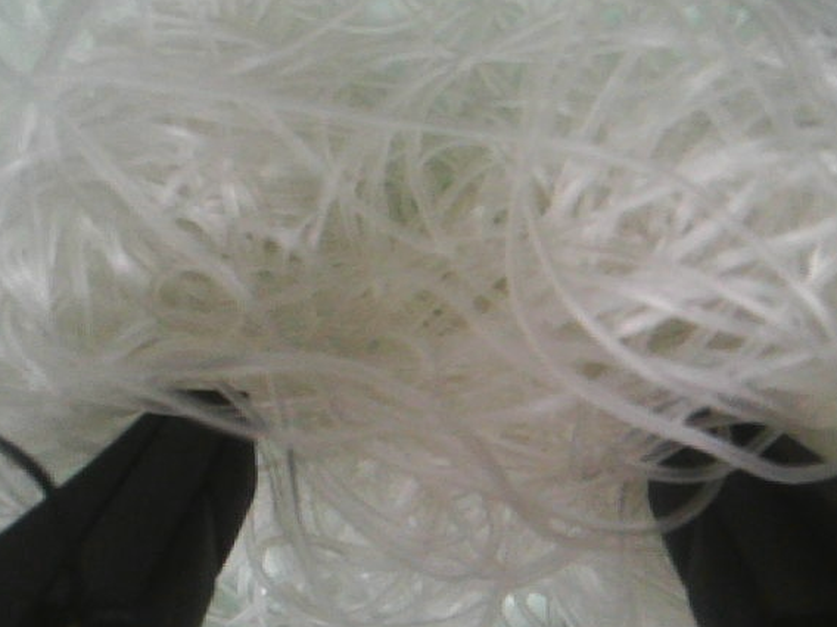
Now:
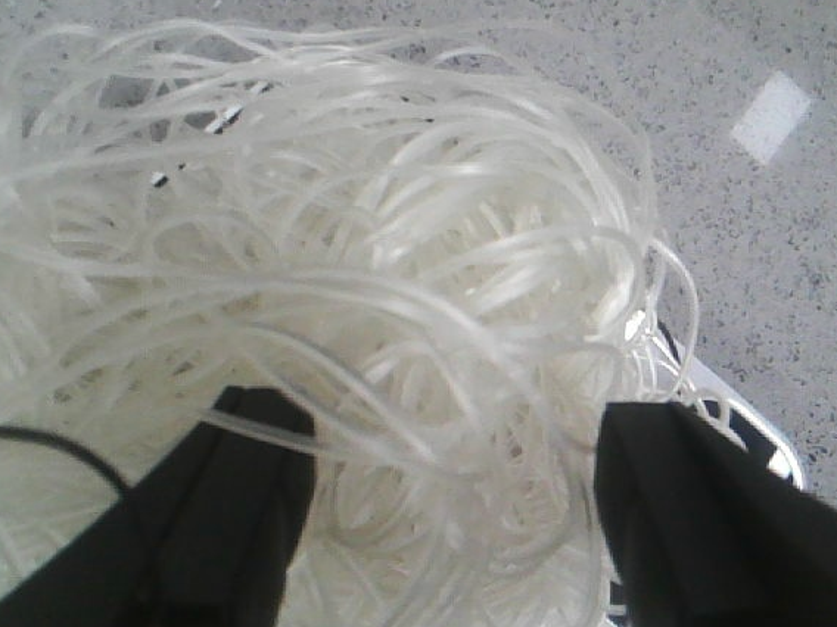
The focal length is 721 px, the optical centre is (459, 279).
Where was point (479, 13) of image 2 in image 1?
out of view
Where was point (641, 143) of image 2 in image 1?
out of view
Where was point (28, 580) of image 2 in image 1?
on the gripper
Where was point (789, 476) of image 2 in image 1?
out of view
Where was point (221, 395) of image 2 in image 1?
on the gripper
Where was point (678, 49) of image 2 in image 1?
out of view
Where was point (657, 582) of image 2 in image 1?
on the gripper
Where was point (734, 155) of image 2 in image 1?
out of view
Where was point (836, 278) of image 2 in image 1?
out of view
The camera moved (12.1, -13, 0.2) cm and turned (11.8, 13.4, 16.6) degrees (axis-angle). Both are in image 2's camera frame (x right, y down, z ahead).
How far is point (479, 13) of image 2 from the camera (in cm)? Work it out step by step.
Same point in image 1: out of view, so can't triangulate
Estimated depth ≈ 26.3 cm
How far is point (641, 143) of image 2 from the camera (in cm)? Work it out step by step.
Same point in image 1: out of view, so can't triangulate
Estimated depth ≈ 26.5 cm
